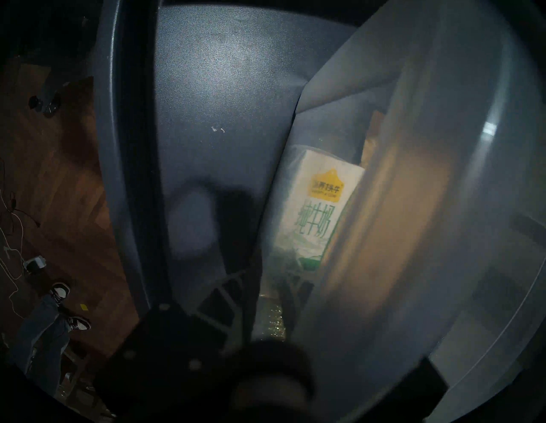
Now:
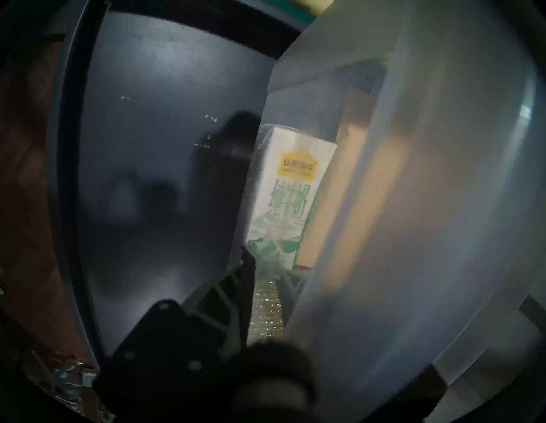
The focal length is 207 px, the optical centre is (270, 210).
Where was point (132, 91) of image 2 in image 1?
[226, 119]
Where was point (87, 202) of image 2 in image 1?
[186, 270]
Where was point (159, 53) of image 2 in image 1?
[256, 57]
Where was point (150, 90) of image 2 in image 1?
[251, 113]
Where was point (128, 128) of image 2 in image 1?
[229, 172]
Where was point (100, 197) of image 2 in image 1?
[202, 263]
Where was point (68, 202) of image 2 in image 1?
[161, 274]
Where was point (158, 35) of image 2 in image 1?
[248, 31]
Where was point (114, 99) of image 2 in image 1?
[204, 135]
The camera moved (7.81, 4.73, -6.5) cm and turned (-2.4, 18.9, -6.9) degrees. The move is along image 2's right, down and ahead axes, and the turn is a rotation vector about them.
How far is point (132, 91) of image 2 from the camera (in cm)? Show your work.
Match in image 1: (226, 119)
Lens distortion: too large to triangulate
Depth by eye ≈ 20.1 cm
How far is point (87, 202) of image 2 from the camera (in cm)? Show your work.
Match in image 1: (186, 270)
Lens distortion: too large to triangulate
Depth by eye ≈ 22.8 cm
